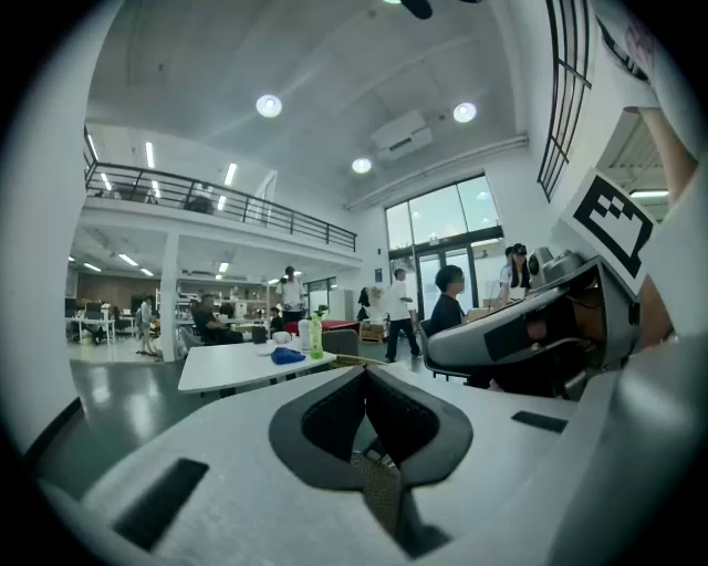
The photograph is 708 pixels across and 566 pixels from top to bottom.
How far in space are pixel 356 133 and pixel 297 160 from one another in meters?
1.925

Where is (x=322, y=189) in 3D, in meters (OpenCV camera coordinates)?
(-1.303, -3.288, 5.357)

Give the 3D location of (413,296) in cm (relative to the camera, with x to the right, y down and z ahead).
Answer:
(162.5, 42.4, 492.4)

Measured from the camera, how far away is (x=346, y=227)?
5.965 metres

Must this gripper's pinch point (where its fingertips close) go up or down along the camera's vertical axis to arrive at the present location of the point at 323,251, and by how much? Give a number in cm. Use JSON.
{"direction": "up", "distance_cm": 95.8}

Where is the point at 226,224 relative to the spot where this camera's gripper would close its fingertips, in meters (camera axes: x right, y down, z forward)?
(-2.686, -1.221, 2.630)

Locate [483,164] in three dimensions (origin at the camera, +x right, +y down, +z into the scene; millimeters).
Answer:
(3438, -3295, 3399)

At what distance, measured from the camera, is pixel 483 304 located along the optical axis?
2.883 metres

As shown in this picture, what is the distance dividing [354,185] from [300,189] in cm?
199.9

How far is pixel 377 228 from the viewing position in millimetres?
5625

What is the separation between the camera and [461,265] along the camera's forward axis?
4.091 meters

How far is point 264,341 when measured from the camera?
41.50 inches

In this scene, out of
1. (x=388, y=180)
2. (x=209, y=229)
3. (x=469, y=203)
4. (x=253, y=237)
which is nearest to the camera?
(x=209, y=229)

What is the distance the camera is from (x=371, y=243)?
5730 millimetres

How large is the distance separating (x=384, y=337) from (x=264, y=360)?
367.7cm

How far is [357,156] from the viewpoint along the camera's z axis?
4.420m

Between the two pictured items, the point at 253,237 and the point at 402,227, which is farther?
the point at 402,227

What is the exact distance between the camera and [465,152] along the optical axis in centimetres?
338.6

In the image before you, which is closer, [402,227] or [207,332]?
[207,332]

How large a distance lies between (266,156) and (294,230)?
2.287m

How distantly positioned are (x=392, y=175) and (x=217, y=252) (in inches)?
219.93

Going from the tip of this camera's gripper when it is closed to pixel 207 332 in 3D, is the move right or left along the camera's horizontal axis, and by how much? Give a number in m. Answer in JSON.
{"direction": "left", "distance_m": 2.125}

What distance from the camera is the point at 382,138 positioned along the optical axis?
346.6cm

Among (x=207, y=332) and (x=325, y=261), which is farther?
(x=325, y=261)

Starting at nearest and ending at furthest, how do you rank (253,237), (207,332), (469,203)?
(207,332)
(253,237)
(469,203)

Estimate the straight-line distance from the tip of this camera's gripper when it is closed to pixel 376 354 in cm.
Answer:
329.7

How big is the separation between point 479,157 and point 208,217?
265.20 inches
